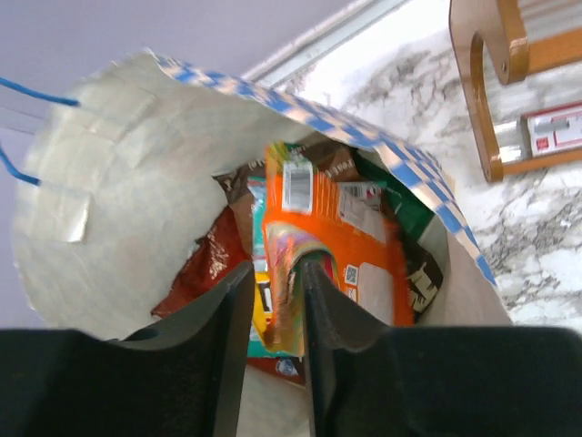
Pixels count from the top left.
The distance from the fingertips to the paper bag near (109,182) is 223 mm.
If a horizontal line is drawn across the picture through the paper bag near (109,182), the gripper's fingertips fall below it.
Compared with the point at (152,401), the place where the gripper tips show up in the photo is higher.
